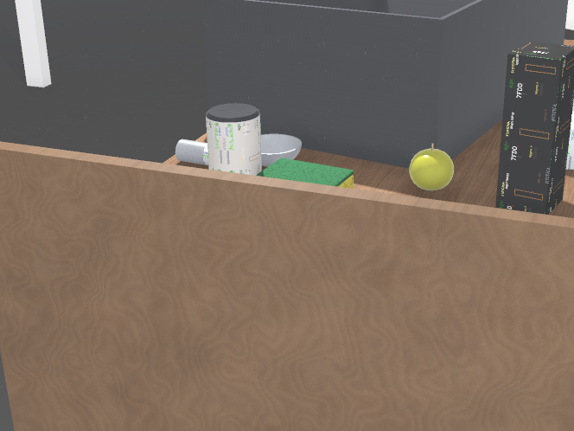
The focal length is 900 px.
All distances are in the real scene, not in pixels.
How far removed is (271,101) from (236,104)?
0.161m

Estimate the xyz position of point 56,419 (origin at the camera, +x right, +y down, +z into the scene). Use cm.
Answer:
(-27.8, 24.6, 108.3)

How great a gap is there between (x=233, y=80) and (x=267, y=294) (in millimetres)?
614

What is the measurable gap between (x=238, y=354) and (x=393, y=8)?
1143 mm

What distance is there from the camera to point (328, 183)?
1.187m

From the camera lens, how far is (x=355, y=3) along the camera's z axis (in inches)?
71.51

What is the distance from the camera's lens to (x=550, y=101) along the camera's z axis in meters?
1.084

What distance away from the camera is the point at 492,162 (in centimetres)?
132.8

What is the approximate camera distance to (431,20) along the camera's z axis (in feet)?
3.973

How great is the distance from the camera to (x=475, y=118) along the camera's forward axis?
138.9 centimetres

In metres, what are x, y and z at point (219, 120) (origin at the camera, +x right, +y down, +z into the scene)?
(-0.090, -0.126, 1.195)

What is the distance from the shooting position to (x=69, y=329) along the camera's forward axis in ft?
3.329

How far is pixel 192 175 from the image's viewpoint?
2.851 feet

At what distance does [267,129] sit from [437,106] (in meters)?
0.295

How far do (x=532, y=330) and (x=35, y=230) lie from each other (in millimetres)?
527

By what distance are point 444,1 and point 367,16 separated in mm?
615

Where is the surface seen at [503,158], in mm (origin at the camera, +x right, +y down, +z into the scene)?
(273, -72, 1144)

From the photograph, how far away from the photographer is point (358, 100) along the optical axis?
131.7cm
